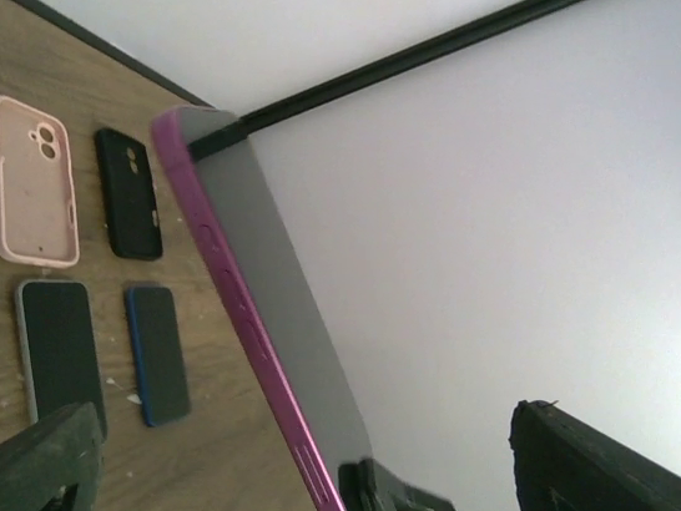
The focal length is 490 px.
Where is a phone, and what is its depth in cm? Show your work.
Position in the image: (129, 193)
Edges: (119, 133), (138, 258)
Span in pixels = sqrt((138 - 119)^2 + (258 - 133)^2) = 126 px
Physical span ≈ 15.1 cm
Distance = focal length * physical span / span in pixels = 490 * 15.1 / 126 = 58.7 cm
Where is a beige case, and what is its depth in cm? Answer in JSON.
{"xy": [35, 217], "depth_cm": 43.2}
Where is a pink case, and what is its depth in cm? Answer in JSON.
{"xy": [170, 146], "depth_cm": 11.9}
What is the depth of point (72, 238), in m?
0.461
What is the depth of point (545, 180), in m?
0.789
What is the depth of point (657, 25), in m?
0.744
